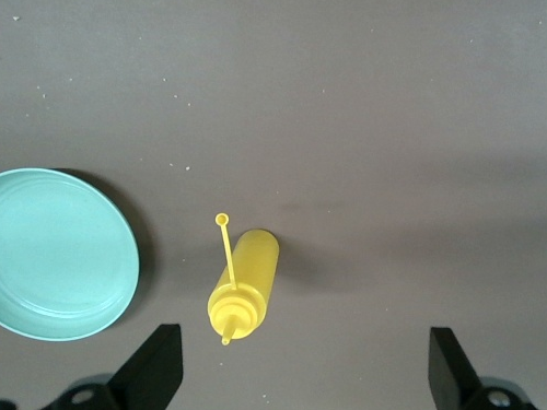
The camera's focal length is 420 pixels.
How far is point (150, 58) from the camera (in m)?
0.43
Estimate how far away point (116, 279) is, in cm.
47.7
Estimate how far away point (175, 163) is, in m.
0.46
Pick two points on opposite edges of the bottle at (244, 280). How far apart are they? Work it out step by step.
Real span ≈ 4.8 cm
Opposite edges: (219, 278), (272, 283)
Span in the image = sqrt((272 - 219)^2 + (283 - 278)^2) = 53 px
